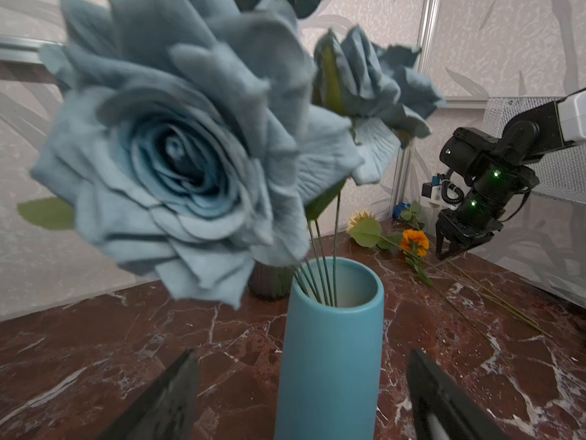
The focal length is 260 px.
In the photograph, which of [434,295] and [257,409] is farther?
[434,295]

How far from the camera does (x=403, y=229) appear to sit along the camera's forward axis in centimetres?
84.0

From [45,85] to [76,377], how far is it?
0.411m

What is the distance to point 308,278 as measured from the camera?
0.223 metres

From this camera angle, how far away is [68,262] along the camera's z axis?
0.513m

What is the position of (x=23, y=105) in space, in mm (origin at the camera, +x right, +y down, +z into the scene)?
(-415, -166, 416)

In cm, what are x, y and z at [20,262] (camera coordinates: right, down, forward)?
(-47.6, 6.8, 47.6)

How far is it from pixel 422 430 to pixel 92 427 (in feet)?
1.289

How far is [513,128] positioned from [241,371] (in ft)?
1.668

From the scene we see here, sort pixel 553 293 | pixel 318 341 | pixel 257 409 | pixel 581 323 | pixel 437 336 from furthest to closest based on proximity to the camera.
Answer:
pixel 553 293 → pixel 581 323 → pixel 437 336 → pixel 257 409 → pixel 318 341

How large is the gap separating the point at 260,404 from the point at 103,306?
0.345 metres

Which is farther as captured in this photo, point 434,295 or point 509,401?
point 434,295

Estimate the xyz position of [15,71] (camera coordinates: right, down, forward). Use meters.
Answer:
(-0.411, -0.207, 0.399)

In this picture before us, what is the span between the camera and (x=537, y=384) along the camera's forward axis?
14.56 inches

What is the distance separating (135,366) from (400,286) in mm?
500

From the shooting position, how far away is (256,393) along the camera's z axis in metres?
0.353

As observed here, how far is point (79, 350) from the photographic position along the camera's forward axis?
408mm

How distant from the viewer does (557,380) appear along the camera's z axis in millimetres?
377

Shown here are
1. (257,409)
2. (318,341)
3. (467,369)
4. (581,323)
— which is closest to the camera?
(318,341)

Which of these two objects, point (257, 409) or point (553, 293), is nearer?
point (257, 409)

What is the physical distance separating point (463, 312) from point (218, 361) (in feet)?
1.493

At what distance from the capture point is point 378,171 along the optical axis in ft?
0.503

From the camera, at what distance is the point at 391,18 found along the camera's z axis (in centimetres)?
70.9
